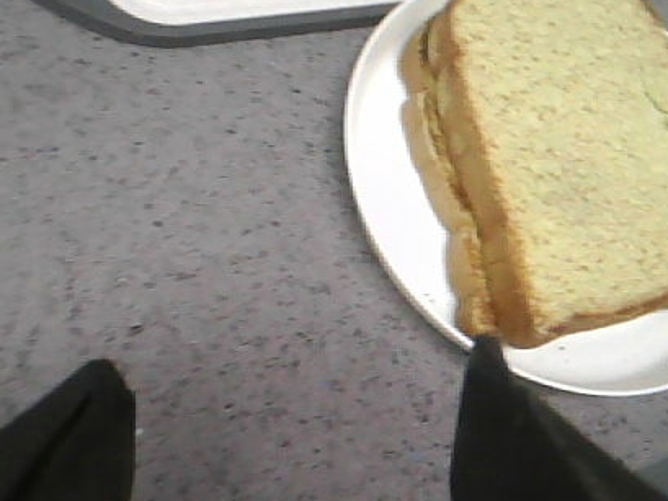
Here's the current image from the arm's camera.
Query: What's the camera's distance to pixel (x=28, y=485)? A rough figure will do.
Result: The depth of pixel (x=28, y=485) is 8 centimeters.
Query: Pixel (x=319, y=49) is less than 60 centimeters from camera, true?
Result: yes
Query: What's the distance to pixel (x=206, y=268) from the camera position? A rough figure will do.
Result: The camera sees pixel (x=206, y=268) at a depth of 27 centimeters.
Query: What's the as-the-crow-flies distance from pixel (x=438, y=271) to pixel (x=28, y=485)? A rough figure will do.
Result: As the crow flies, pixel (x=438, y=271) to pixel (x=28, y=485) is 22 centimeters.
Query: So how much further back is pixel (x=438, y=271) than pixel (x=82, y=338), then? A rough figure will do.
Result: Relative to the camera, pixel (x=438, y=271) is deeper than pixel (x=82, y=338) by 4 centimeters.
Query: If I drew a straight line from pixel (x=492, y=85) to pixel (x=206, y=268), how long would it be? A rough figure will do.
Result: The actual distance between pixel (x=492, y=85) and pixel (x=206, y=268) is close to 12 centimeters.
